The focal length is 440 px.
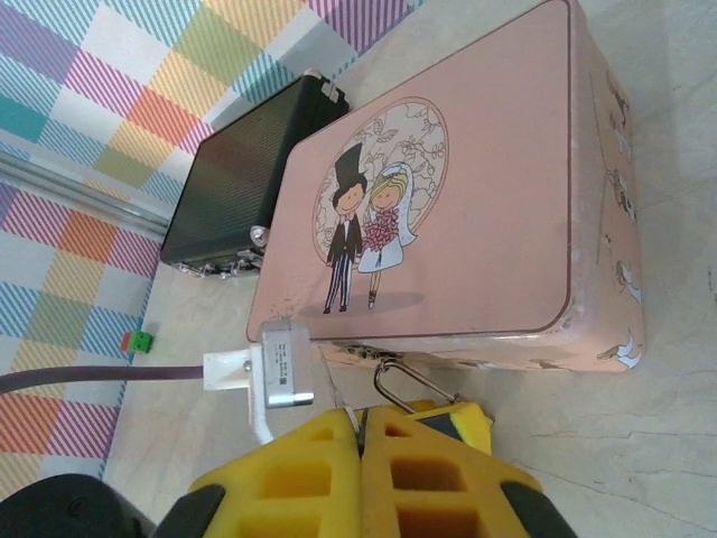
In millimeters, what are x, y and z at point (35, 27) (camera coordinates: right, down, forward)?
(-409, -312, 562)

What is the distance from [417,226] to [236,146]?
0.383m

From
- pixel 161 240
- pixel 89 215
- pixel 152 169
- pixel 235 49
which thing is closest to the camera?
pixel 235 49

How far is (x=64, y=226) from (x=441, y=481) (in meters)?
0.956

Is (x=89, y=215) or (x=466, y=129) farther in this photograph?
(x=89, y=215)

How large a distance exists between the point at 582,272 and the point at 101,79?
0.702 metres

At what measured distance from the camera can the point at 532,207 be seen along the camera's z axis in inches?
7.39

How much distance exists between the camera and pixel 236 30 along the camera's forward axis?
55.0 cm

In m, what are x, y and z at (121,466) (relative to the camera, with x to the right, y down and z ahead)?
(-0.347, 0.294, 0.654)

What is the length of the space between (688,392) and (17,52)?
0.809m

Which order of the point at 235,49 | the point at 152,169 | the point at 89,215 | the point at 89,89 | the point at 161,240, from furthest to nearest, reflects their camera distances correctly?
the point at 161,240, the point at 89,215, the point at 152,169, the point at 89,89, the point at 235,49

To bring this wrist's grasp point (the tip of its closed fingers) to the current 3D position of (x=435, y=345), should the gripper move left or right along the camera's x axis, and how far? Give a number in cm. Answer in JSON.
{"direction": "right", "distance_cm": 3.7}

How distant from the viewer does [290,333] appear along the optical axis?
0.221 metres

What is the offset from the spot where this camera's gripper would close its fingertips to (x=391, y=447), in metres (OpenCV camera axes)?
(0.005, -0.005, -0.019)

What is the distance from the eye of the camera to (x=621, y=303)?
0.626ft

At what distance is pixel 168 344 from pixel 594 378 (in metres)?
0.613

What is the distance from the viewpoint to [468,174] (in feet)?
0.726

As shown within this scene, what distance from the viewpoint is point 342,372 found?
14.56 inches

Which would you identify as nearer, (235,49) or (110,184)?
(235,49)

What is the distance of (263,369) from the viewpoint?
8.40 inches

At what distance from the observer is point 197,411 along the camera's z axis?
1.755 feet

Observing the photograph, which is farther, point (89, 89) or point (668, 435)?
point (89, 89)

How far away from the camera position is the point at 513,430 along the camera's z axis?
24.8 cm

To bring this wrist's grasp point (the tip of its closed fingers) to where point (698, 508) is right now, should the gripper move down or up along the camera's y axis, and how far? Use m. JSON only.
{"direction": "down", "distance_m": 0.064}

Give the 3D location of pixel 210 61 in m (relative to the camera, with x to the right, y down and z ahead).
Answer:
(-0.194, -0.284, 0.592)

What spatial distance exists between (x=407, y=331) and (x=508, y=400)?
0.089 m

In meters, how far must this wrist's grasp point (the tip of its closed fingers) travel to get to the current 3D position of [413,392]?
0.225
